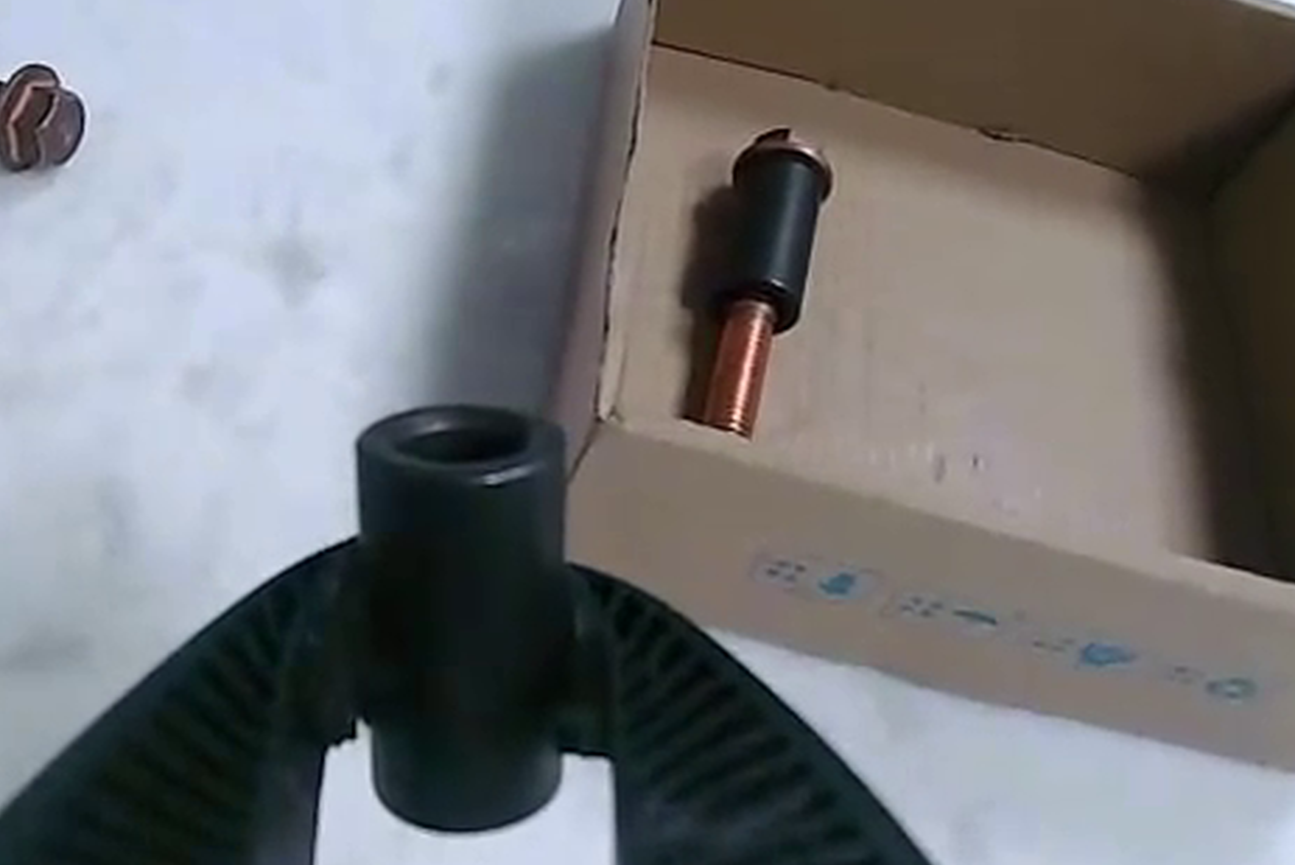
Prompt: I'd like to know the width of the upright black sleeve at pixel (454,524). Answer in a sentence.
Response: My estimate is 0.9 inches.

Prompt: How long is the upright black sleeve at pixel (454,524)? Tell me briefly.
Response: Roughly 1.6 inches.

